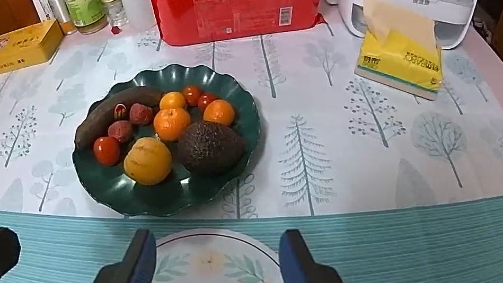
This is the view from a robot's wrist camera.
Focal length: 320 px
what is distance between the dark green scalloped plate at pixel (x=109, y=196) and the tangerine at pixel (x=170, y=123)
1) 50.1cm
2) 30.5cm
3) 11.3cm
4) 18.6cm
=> 3
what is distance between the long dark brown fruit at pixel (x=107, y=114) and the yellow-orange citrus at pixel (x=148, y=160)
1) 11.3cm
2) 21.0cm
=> 1
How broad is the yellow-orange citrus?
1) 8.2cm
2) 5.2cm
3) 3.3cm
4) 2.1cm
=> 2
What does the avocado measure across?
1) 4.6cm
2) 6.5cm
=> 2
